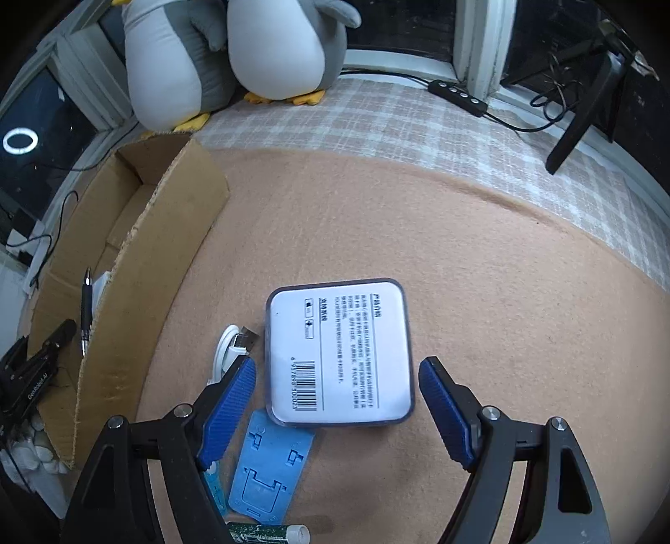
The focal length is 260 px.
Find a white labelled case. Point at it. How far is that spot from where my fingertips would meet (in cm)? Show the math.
Where the fingertips would meet: pixel (338, 362), depth ≈ 12.9 cm
White labelled case: pixel (339, 351), depth ≈ 11.6 cm
Ahead = object depth − fingertip depth = 11.6 − 12.9 = -1.3 cm
Right of the fingertips ≈ 0.0 cm
Down from the fingertips ≈ -0.9 cm
Distance = √(ahead² + right² + down²) = √((-1.3)² + 0.0² + (-0.9)²) = 1.6 cm
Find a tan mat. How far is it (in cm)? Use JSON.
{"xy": [481, 272], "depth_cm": 14.3}
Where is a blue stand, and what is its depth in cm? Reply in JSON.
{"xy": [272, 473], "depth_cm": 11.7}
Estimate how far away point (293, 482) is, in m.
0.114
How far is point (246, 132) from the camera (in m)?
0.224
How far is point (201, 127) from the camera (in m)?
0.247
